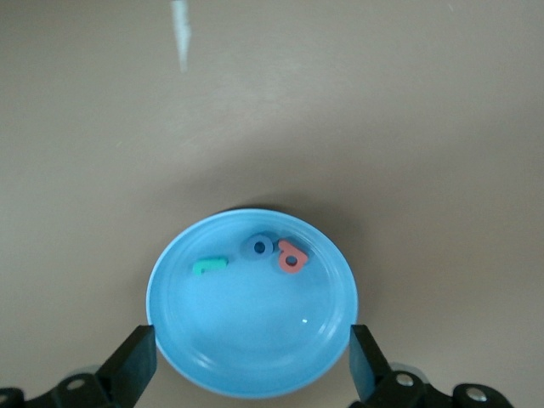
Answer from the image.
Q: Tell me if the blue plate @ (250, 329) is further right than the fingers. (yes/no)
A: No.
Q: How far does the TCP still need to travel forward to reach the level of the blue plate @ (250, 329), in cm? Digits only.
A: 16.0
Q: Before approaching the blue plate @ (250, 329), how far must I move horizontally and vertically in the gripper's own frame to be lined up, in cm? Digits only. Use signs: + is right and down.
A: (-1.4, 7.4)
